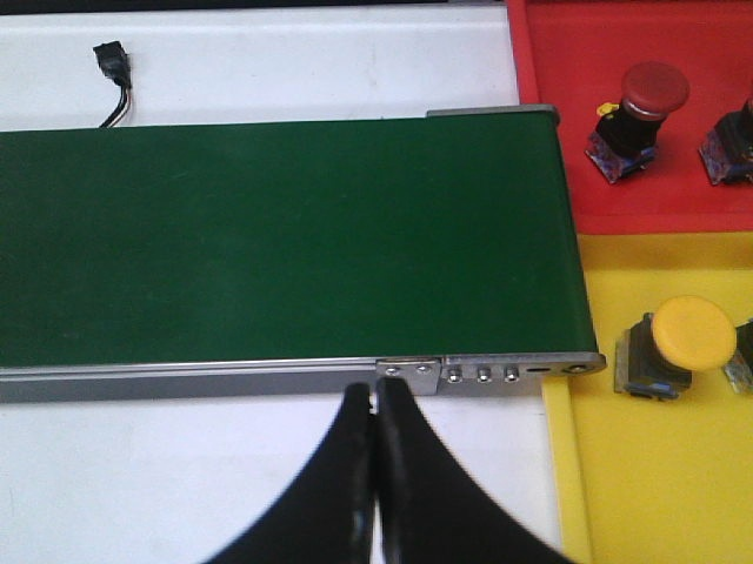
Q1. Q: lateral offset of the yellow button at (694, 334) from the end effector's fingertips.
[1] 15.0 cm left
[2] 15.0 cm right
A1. [2]

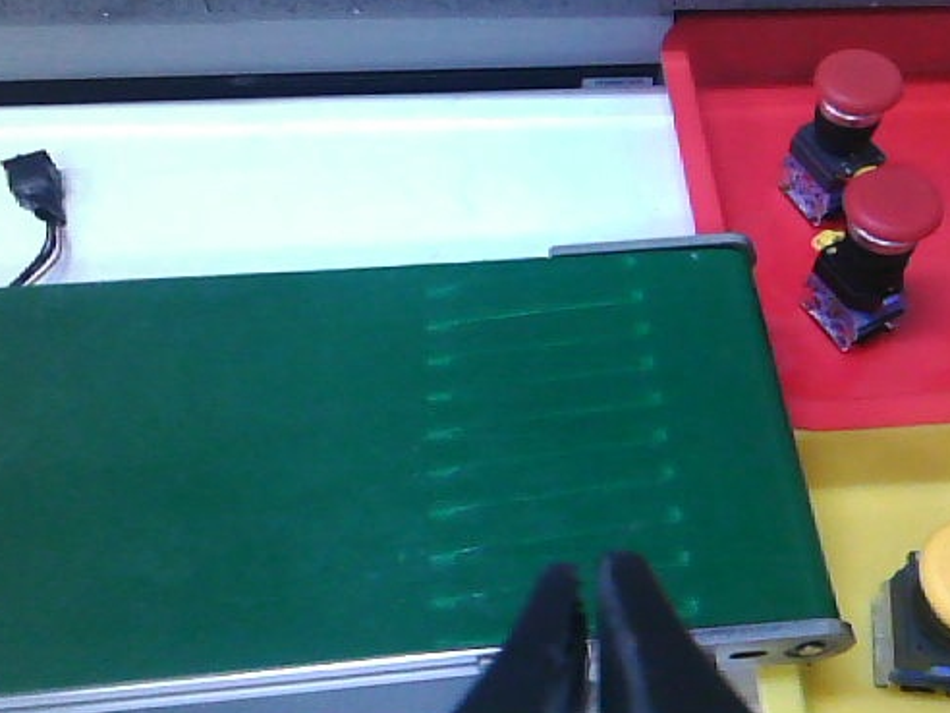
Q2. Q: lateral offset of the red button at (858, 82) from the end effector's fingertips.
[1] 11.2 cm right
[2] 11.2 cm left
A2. [1]

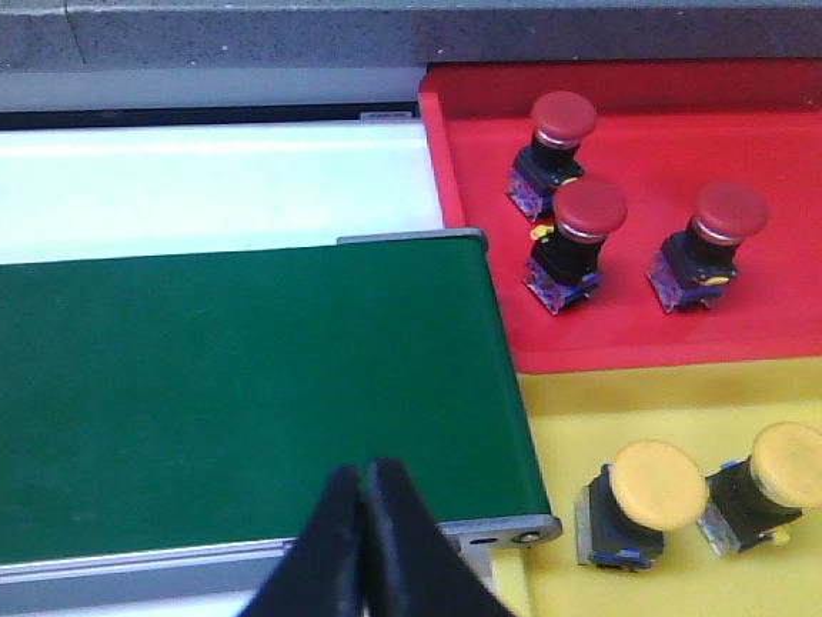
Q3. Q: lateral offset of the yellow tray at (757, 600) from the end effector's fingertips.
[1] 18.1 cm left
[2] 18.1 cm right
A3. [2]

